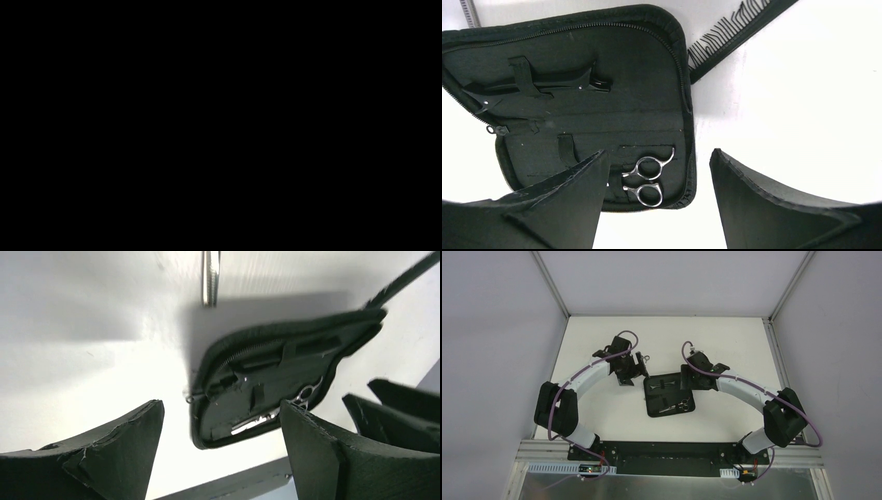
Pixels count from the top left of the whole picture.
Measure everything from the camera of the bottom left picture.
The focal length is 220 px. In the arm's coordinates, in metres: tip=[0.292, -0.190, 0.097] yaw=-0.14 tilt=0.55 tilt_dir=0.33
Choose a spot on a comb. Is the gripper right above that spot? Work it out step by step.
Comb: pixel (405, 277)
Where the gripper would land: (181, 354)
Error right in the image ≈ 0.317 m
Error up in the image ≈ 0.039 m
Image right, in the arm's axes = (cos(yaw), sin(yaw)) = (cos(-0.14), sin(-0.14)) = (0.990, -0.140)
Image up, in the arm's axes = (-sin(yaw), cos(yaw)) = (0.140, 0.990)
Move = error right × image right + error up × image up = 0.317 × (0.990, -0.140) + 0.039 × (0.140, 0.990) = (0.319, -0.006) m
Target = tip + move = (0.292, -0.190) + (0.319, -0.006) = (0.611, -0.196) m
Distance to move = √(0.319² + (-0.006)²) = 0.319 m
Lined up (within 0.02 m)? 0.319 ≥ 0.02, so no
